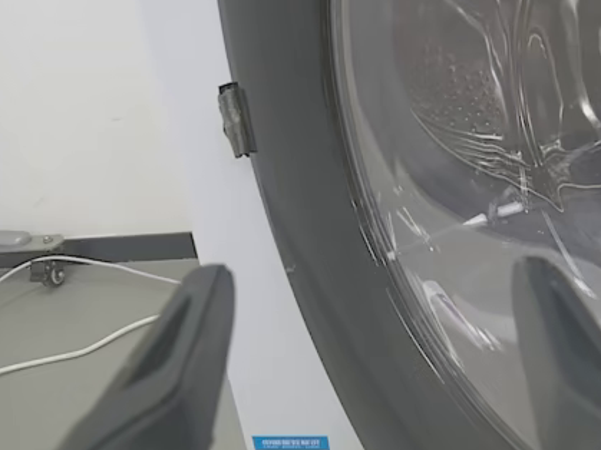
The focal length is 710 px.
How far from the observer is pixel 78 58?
1136 millimetres

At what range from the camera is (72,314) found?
1.175m

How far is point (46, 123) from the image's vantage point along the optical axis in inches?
47.42

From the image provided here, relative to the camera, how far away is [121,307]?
117.5cm

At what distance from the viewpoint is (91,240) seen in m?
1.302

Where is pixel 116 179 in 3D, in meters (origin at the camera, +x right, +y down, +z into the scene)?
(-0.303, -0.075, 1.231)

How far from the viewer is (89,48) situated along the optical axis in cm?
112.6

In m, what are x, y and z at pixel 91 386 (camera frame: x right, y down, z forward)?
(-0.280, 0.219, 0.997)

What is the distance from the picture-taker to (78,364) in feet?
3.460

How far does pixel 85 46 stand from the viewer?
3.698 ft

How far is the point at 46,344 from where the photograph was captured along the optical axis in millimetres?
1112

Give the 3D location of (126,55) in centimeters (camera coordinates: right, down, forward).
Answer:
(-26.0, -25.7, 111.5)

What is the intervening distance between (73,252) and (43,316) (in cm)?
15.1
